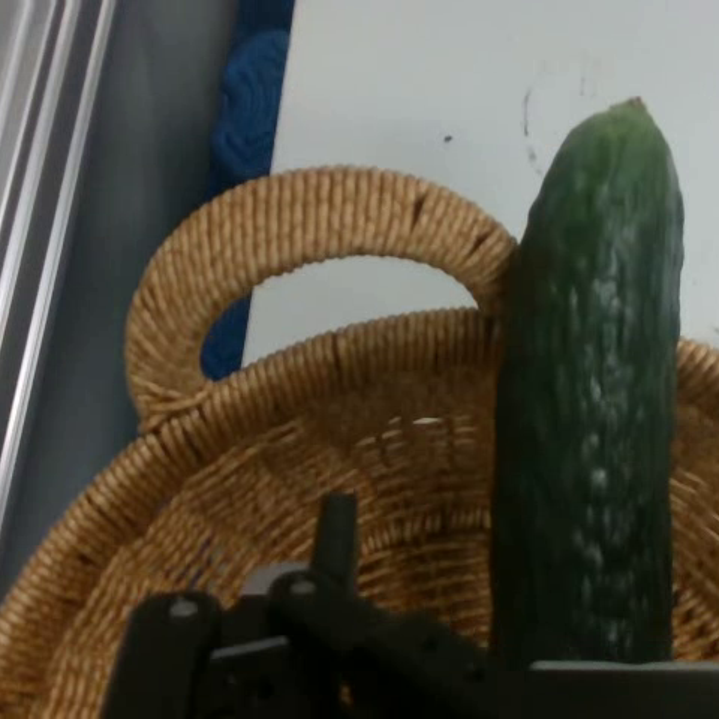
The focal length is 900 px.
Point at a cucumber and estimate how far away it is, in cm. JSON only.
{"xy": [589, 373], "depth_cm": 18.4}
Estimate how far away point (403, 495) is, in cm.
28.8
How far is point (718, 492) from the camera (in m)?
0.260
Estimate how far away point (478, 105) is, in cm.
36.4
